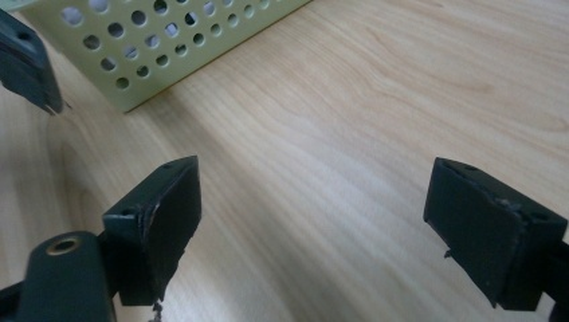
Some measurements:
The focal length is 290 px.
Tell me which of point [28, 126] and point [85, 212] sits nearer to the lens.
Point [85, 212]
Tell me which of point [267, 26] and point [109, 125] sits nearer to the lens.
Point [109, 125]
Tell me which of point [73, 18] and point [247, 59] sits nearer to the lens.
Point [73, 18]
What is the depth value of point [36, 149] (mm)?
About 200mm
I want to know how far point [36, 149] is from point [85, 212]. Use mm.
About 75mm
